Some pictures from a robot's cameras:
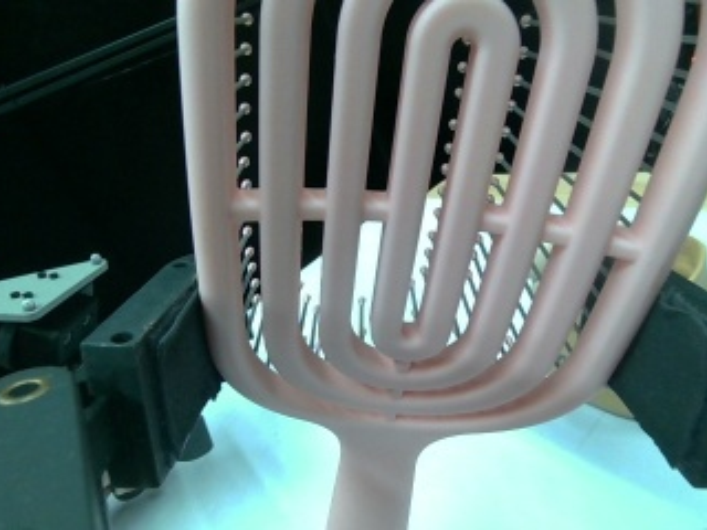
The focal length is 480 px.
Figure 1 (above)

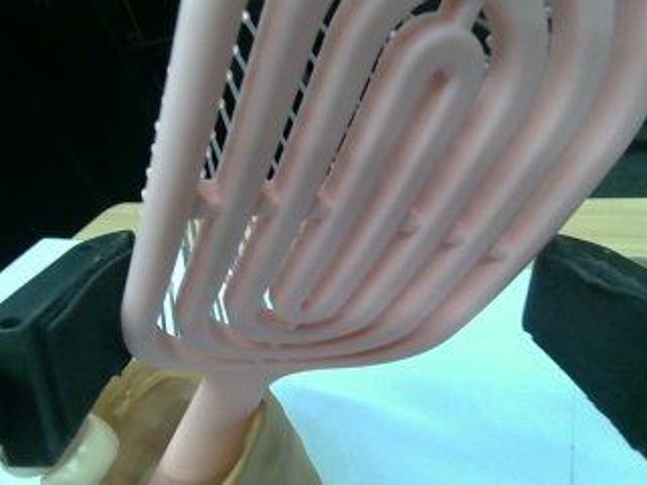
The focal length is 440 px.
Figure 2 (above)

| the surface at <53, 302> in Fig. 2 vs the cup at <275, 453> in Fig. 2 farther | cup at <275, 453> in Fig. 2 |
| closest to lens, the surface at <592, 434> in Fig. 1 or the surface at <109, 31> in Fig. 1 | surface at <592, 434> in Fig. 1 |
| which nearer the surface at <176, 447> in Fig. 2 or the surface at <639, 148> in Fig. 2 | surface at <176, 447> in Fig. 2 |
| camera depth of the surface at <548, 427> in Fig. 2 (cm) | 18.1 |
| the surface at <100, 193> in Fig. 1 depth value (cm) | 92.5 |
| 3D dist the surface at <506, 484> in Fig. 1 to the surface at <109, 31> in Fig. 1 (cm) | 99.4 |
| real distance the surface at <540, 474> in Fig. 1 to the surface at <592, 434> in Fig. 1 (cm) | 3.5 |
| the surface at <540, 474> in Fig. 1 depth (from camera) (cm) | 23.4 |
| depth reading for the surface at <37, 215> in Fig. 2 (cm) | 106.4 |
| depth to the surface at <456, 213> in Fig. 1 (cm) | 7.0 |
